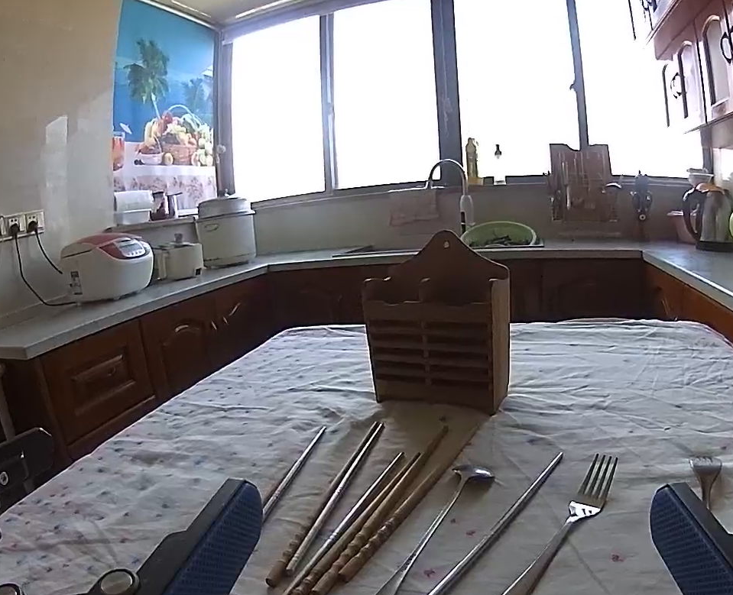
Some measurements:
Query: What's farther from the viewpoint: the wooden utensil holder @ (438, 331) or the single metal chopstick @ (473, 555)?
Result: The wooden utensil holder.
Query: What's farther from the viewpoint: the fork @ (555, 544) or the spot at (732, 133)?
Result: The spot at (732, 133).
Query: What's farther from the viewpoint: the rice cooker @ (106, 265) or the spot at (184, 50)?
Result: The spot at (184, 50).
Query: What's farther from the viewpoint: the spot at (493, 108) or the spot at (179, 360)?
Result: The spot at (493, 108).
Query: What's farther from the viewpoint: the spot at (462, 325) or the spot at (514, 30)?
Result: The spot at (514, 30).
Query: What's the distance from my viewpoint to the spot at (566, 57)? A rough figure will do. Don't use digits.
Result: Seven feet.
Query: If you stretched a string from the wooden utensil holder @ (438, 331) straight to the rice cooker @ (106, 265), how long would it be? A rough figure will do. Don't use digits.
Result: Four feet.
